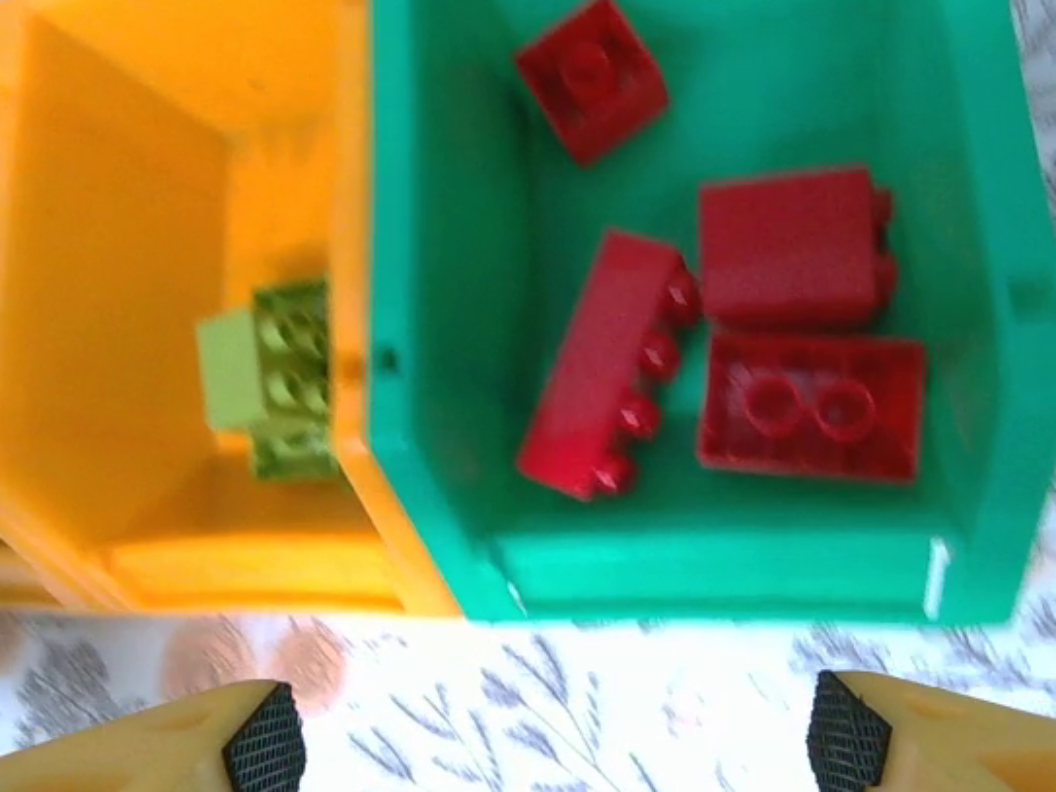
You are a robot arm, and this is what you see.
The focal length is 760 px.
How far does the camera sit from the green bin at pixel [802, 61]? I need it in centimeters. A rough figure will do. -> 21 cm or so.
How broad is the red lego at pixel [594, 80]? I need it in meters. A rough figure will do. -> My estimate is 0.03 m.
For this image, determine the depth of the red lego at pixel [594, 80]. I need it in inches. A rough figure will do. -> Around 8 in.
